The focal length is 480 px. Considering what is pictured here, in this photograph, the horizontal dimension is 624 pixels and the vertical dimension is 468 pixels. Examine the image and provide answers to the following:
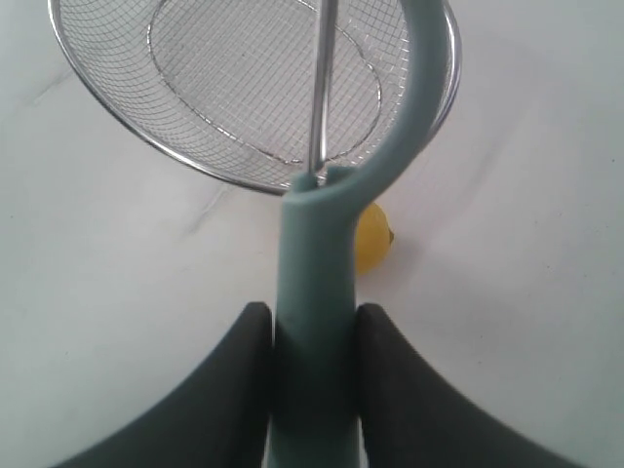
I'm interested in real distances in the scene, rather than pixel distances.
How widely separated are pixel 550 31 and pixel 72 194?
393mm

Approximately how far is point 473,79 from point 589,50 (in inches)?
3.53

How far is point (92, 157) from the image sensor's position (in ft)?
1.258

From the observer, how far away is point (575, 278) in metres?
0.322

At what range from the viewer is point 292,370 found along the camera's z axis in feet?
0.332

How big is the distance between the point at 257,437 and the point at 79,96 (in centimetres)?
38.3

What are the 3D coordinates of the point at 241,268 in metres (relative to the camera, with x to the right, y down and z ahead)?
(-0.051, 0.040, 0.347)

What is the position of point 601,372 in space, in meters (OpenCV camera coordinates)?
(0.181, 0.100, 0.304)

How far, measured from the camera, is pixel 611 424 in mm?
295

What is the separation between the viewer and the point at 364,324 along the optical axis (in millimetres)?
105

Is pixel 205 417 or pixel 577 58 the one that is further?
pixel 577 58

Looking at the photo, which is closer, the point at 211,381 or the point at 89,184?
the point at 211,381

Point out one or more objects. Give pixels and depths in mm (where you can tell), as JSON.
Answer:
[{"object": "empty basket", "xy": [128, 128]}, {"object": "lemon", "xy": [379, 235], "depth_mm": 301}]

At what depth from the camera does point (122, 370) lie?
1.094 ft

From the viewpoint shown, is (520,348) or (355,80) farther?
(355,80)

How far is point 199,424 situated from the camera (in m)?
0.068

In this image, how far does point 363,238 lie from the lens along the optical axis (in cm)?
29.4

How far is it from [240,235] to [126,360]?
11.6 cm
